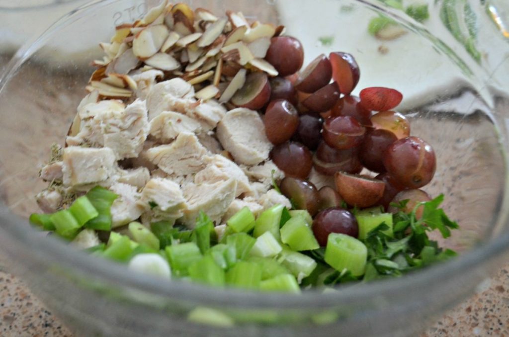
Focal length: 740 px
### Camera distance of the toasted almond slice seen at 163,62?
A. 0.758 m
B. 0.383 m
B. 0.383 m

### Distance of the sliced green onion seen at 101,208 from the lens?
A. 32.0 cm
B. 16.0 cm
A. 32.0 cm

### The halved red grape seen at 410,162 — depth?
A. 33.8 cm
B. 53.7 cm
A. 33.8 cm

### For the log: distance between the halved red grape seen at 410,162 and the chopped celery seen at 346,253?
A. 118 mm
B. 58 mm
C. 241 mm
B. 58 mm

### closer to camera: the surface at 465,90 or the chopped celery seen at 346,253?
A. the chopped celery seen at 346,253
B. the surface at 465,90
A. the chopped celery seen at 346,253

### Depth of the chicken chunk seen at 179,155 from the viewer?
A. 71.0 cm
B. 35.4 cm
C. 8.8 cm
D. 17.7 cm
B. 35.4 cm

